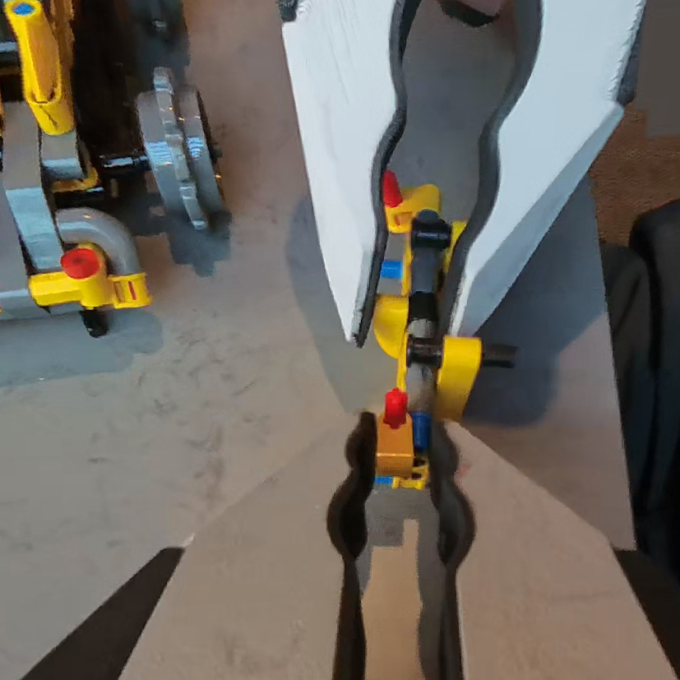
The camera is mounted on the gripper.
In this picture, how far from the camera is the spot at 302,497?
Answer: Depth: 10 cm.
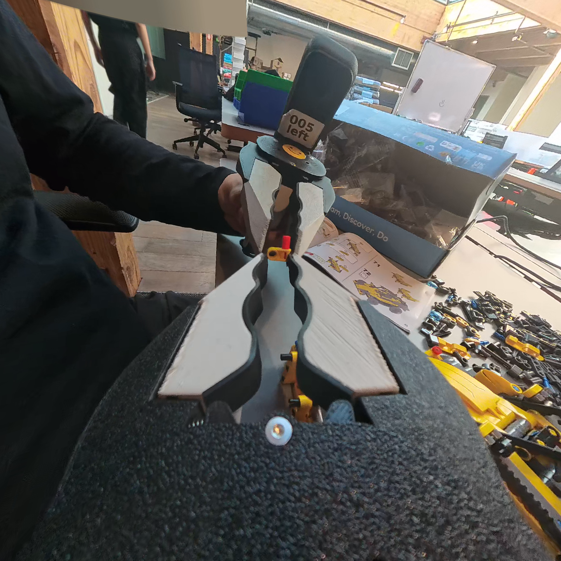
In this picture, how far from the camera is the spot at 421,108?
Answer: Depth: 259 cm.
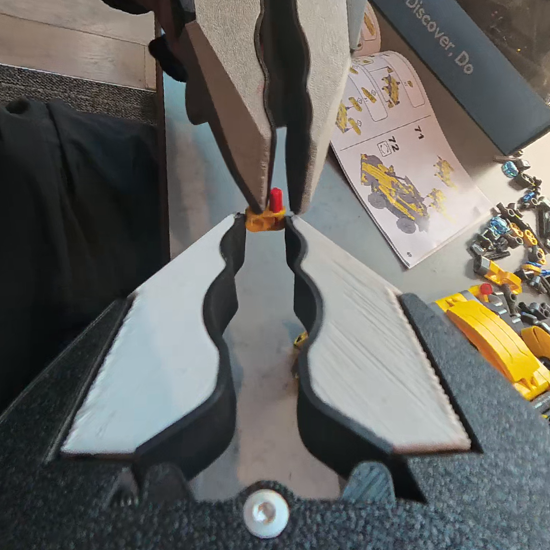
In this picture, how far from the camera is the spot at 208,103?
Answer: Depth: 13 cm.
